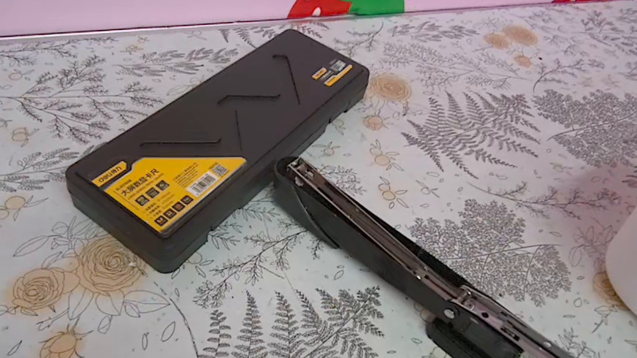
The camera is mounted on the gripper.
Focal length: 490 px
Ignoring the half of the frame that the black stapler is in, which half remains to look at, right or left? -> left
If this photo were flipped left to right, which half would the black stapler appear in, right or left? -> left
